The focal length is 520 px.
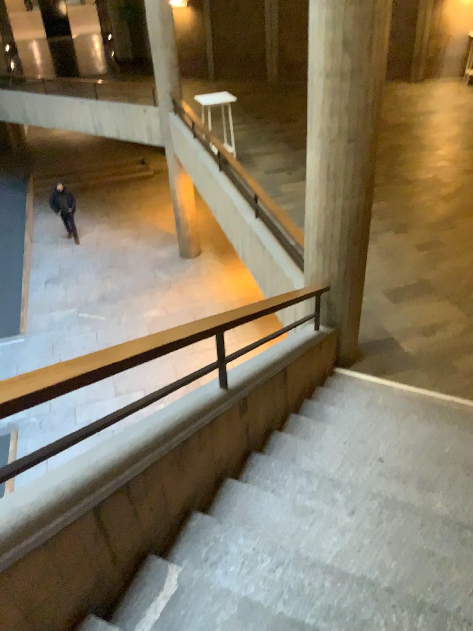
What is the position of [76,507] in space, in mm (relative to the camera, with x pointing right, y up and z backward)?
(-484, -605, -1590)

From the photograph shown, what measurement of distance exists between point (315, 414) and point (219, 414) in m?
1.41

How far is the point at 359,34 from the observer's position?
3.36 meters

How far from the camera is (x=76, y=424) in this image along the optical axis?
5.54 feet

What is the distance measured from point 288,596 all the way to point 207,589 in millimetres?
305

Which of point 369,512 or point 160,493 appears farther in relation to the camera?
point 369,512

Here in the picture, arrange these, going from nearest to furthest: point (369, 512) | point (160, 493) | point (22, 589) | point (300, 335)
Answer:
point (22, 589), point (160, 493), point (369, 512), point (300, 335)

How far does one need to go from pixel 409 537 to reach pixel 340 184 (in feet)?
8.35

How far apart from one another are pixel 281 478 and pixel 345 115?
2499mm

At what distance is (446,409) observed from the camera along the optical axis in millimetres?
4113

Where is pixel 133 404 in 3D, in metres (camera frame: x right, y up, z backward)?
(-0.42, -0.39, -2.14)

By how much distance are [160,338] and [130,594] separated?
0.92 metres

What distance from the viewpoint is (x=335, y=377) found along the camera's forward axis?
4.66 meters

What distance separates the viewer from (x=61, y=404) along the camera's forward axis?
1.69m

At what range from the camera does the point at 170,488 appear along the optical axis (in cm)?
213

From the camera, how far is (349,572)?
2.12m

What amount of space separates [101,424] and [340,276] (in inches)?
118

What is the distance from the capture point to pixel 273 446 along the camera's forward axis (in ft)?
10.2

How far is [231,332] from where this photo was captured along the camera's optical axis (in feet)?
9.06

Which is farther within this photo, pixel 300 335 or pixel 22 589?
pixel 300 335

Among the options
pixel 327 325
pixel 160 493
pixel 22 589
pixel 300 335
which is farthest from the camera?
pixel 327 325

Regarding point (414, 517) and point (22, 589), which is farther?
point (414, 517)

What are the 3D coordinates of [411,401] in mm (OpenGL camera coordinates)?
(1423, -752, -4230)
